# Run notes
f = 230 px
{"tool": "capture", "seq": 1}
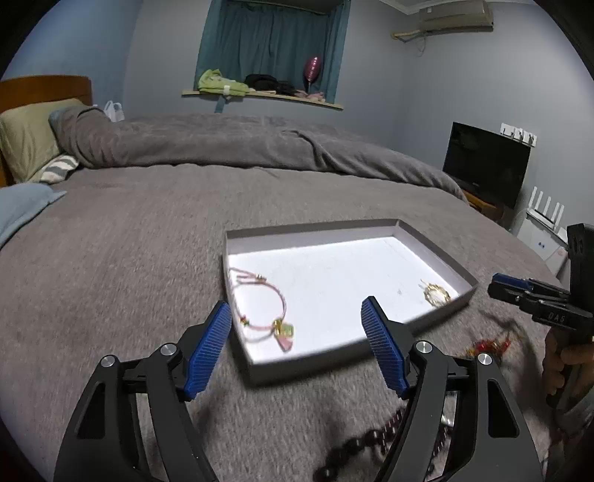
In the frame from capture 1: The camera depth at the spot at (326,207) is 47.4 centimeters.
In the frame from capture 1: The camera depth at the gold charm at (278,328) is 19.8 centimeters.
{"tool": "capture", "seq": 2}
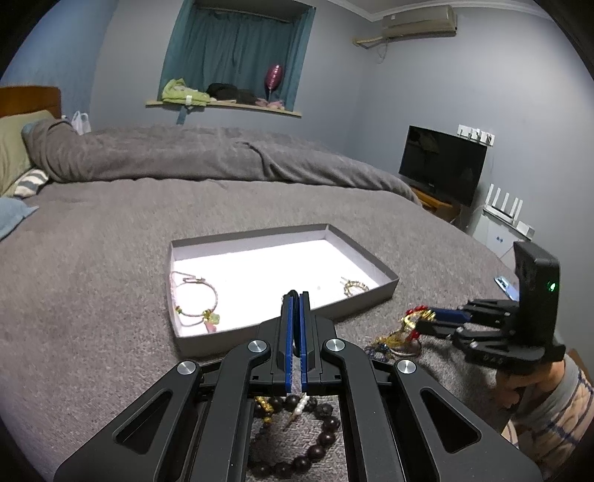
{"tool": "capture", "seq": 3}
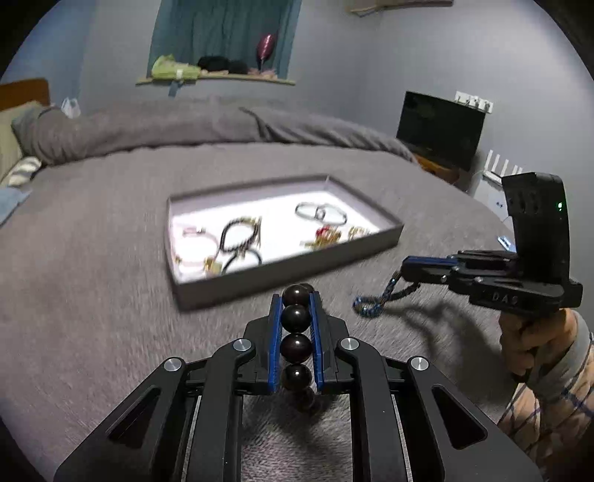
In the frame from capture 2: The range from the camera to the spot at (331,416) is 14.8 centimeters.
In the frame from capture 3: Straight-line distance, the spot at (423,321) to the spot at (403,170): 67.3 centimeters.
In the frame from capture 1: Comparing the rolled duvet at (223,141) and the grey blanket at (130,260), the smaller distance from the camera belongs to the grey blanket.
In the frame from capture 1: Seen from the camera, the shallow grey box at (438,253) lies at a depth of 30.0 centimeters.
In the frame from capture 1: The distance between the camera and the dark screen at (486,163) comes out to 108.7 centimeters.
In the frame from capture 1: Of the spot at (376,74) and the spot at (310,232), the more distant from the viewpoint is the spot at (376,74).
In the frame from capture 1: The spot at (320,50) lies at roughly 200.3 centimeters from the camera.
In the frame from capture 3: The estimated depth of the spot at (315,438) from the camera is 10.9 centimeters.
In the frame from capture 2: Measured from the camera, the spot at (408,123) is 174.2 centimeters away.
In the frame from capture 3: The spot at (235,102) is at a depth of 103.5 centimeters.
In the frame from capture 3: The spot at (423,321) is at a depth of 19.9 centimeters.
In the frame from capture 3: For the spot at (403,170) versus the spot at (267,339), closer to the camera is the spot at (267,339).
